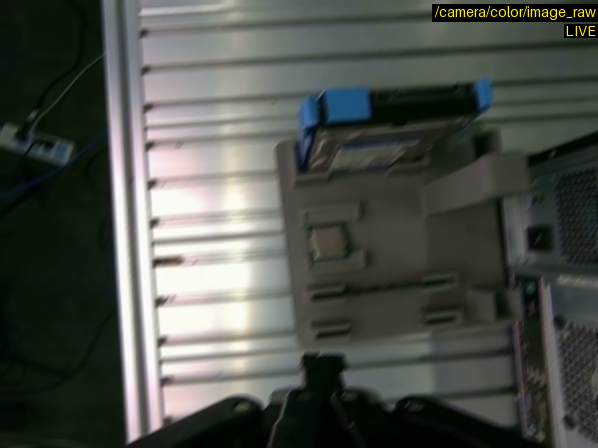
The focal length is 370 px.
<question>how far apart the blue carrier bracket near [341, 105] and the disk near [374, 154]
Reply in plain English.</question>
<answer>Going straight from the blue carrier bracket near [341, 105] to the disk near [374, 154] covers 8.4 cm.</answer>
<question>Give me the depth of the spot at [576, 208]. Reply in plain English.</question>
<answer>From the lens, the spot at [576, 208] is about 29.9 cm away.</answer>
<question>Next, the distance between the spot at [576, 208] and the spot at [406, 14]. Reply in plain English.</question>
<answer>distance from the spot at [576, 208] to the spot at [406, 14] is roughly 25.6 cm</answer>
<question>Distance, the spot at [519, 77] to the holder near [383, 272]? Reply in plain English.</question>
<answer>The holder near [383, 272] lies at a distance from the spot at [519, 77] of about 25.6 cm.</answer>
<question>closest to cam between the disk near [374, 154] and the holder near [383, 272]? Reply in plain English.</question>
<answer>Of the disk near [374, 154] and the holder near [383, 272], the lower depth value goes to the disk.</answer>
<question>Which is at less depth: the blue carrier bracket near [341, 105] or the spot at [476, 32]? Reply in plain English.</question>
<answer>Comparing the blue carrier bracket near [341, 105] with the spot at [476, 32], the nearer to the camera is the blue carrier bracket near [341, 105].</answer>
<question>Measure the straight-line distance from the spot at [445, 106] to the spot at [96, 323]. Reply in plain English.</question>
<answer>The spot at [445, 106] and the spot at [96, 323] are 126.4 cm apart.</answer>
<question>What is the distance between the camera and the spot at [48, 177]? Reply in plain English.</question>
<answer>The z-distance from the camera to the spot at [48, 177] is 118.8 cm.</answer>
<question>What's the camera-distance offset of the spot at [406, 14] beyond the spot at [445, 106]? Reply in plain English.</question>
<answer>Relative to the camera, the spot at [406, 14] is deeper than the spot at [445, 106] by 16.2 cm.</answer>
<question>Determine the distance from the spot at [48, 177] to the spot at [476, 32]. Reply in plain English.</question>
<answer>Straight-line distance, the spot at [48, 177] to the spot at [476, 32]: 128.0 cm.</answer>
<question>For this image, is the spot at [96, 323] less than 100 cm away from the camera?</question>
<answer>Nope</answer>
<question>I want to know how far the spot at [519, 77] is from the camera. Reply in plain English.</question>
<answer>The camera depth at the spot at [519, 77] is 39.1 cm.</answer>
